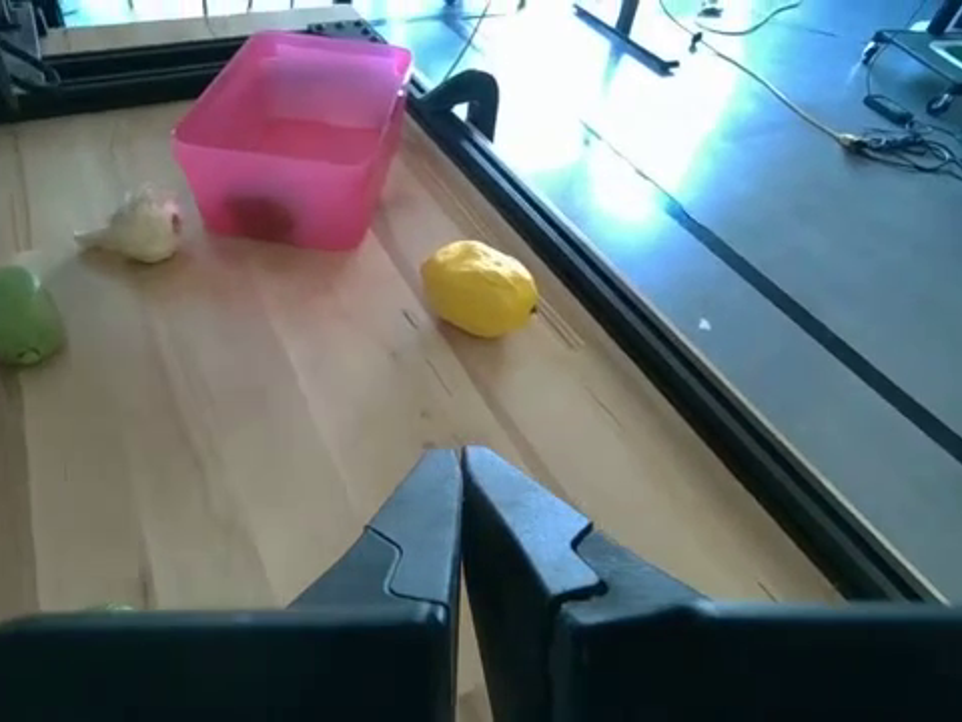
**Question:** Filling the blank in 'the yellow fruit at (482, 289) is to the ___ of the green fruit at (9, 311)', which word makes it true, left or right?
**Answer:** Right.

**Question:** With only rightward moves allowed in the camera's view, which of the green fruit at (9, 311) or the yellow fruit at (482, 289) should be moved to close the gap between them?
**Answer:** The green fruit.

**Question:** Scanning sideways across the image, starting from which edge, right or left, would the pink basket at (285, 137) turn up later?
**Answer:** Right.

